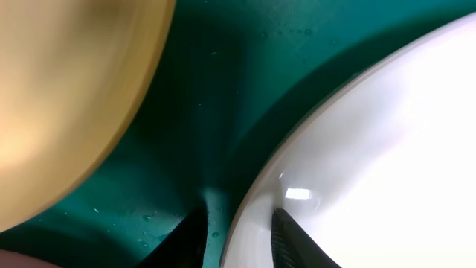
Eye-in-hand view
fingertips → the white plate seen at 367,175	52 millimeters
